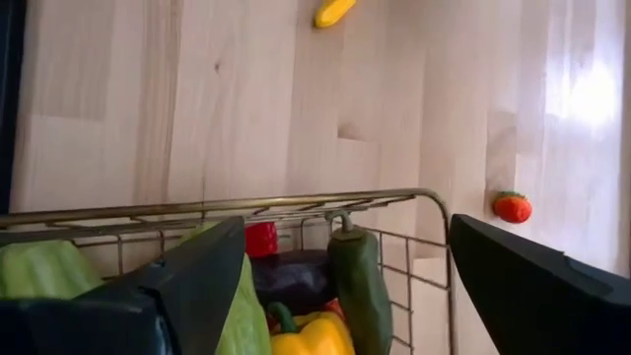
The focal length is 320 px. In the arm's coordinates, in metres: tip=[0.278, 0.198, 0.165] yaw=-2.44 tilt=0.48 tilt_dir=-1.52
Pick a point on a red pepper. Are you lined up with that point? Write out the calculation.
Red pepper: at (261, 237)
Where the gripper would land: (264, 202)
Error right in the picture ≈ -0.007 m
Error up in the picture ≈ -0.025 m
Picture right, in the arm's axes = (cos(yaw), sin(yaw)) = (cos(-2.44), sin(-2.44)) = (-0.764, -0.645)
Picture up, in the arm's axes = (-sin(yaw), cos(yaw)) = (0.645, -0.764)
Move = error right × picture right + error up × picture up = -0.007 × (-0.764, -0.645) + (-0.025) × (0.645, -0.764) = (-0.011, 0.024) m
Goal = tip + move = (0.278, 0.198) + (-0.011, 0.024) = (0.267, 0.222) m
Distance to move = √((-0.011)² + 0.024²) = 0.026 m
Lined up (within 0.02 m)? 0.026 ≥ 0.02, so no
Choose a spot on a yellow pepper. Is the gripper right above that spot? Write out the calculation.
Yellow pepper: at (322, 338)
Where the gripper would land: (264, 202)
Error right in the picture ≈ 0.024 m
Error up in the picture ≈ -0.083 m
Picture right, in the arm's axes = (cos(yaw), sin(yaw)) = (cos(-2.44), sin(-2.44)) = (-0.764, -0.645)
Picture up, in the arm's axes = (-sin(yaw), cos(yaw)) = (0.645, -0.764)
Move = error right × picture right + error up × picture up = 0.024 × (-0.764, -0.645) + (-0.083) × (0.645, -0.764) = (-0.072, 0.048) m
Goal = tip + move = (0.278, 0.198) + (-0.072, 0.048) = (0.206, 0.246) m
Distance to move = √((-0.072)² + 0.048²) = 0.087 m
Lined up (within 0.02 m)? 0.087 ≥ 0.02, so no
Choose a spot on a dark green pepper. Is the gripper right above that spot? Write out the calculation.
Dark green pepper: at (353, 246)
Where the gripper would land: (264, 202)
Error right in the picture ≈ 0.048 m
Error up in the picture ≈ -0.026 m
Picture right, in the arm's axes = (cos(yaw), sin(yaw)) = (cos(-2.44), sin(-2.44)) = (-0.764, -0.645)
Picture up, in the arm's axes = (-sin(yaw), cos(yaw)) = (0.645, -0.764)
Move = error right × picture right + error up × picture up = 0.048 × (-0.764, -0.645) + (-0.026) × (0.645, -0.764) = (-0.053, -0.011) m
Goal = tip + move = (0.278, 0.198) + (-0.053, -0.011) = (0.225, 0.187) m
Distance to move = √((-0.053)² + (-0.011)²) = 0.054 m
Lined up (within 0.02 m)? 0.054 ≥ 0.02, so no
